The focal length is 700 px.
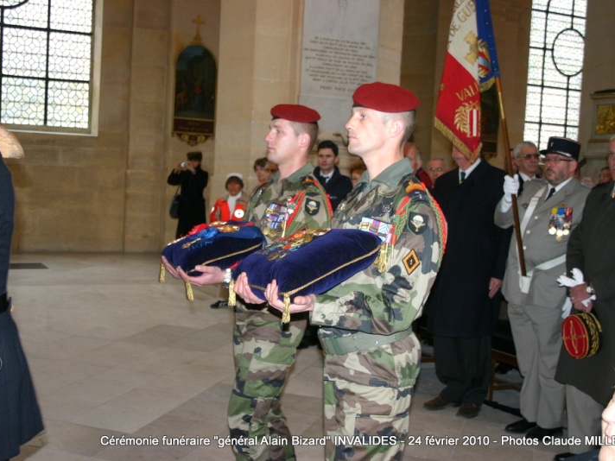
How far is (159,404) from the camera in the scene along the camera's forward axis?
16.6ft

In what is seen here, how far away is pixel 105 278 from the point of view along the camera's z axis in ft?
35.4

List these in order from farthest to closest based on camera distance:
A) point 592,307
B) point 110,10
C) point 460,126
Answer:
point 110,10, point 460,126, point 592,307

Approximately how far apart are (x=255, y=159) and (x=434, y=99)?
7380 millimetres

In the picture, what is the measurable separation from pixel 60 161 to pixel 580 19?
13.6 meters

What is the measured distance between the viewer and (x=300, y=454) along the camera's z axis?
4.27m

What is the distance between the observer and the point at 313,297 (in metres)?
2.45

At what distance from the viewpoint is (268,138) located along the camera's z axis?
3728mm

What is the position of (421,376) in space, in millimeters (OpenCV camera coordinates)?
(1026, 1323, 6370)

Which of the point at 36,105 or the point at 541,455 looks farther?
the point at 36,105

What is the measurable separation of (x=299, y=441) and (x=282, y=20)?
5.52 metres

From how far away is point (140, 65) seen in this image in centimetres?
1397

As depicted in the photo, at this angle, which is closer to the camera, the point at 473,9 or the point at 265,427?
the point at 265,427

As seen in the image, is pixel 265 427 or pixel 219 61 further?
pixel 219 61

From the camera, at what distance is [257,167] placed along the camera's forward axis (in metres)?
7.67

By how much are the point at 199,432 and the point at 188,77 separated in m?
10.5

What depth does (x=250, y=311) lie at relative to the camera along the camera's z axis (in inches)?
136

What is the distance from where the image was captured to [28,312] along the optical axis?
798 cm

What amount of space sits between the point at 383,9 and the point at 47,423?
6.44 metres

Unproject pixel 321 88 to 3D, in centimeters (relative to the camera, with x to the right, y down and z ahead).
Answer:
(17, -172, 850)

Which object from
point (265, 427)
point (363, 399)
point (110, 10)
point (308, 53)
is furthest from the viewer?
point (110, 10)

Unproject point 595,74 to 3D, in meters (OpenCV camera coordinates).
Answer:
(4.16, -2.25, 10.21)

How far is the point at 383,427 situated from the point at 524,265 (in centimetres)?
279
